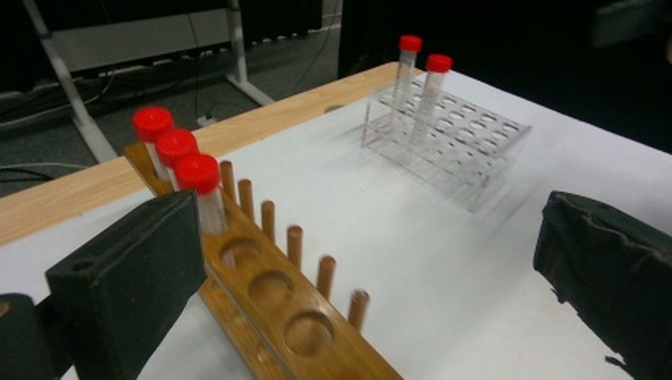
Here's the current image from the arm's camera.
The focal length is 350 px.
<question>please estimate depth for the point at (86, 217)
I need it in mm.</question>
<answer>Somewhere near 309 millimetres.</answer>
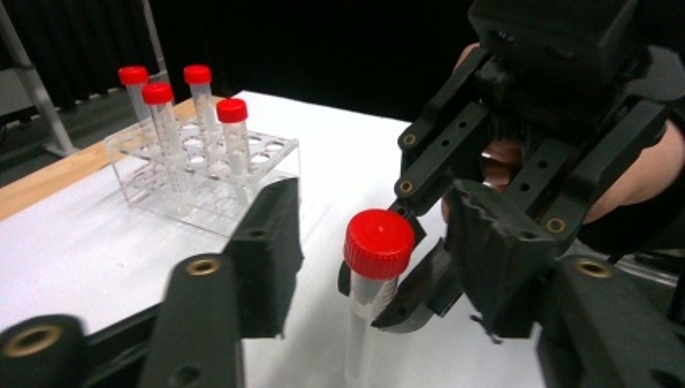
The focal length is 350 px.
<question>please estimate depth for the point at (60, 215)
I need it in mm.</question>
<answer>Somewhere near 334 millimetres.</answer>
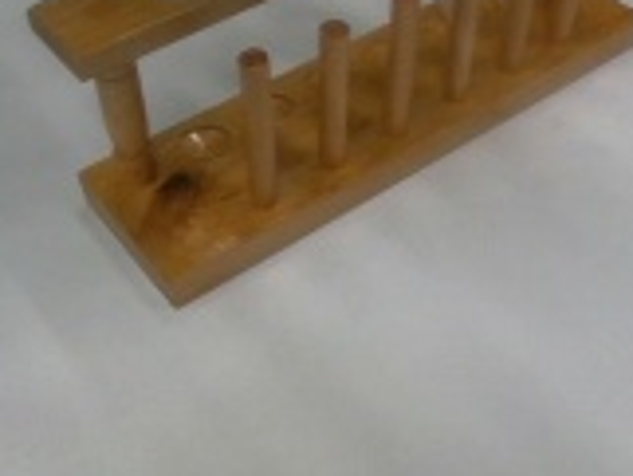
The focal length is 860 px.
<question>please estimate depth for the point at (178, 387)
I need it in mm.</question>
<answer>Somewhere near 264 millimetres.</answer>
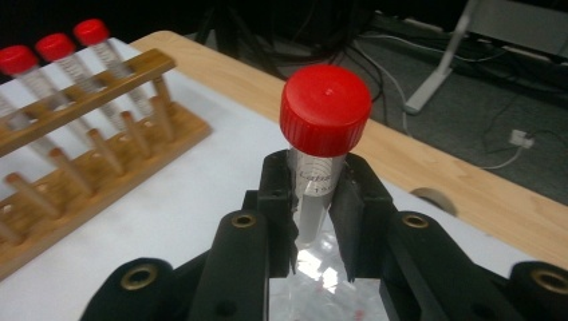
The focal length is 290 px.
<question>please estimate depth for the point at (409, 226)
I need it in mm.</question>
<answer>Somewhere near 68 millimetres.</answer>
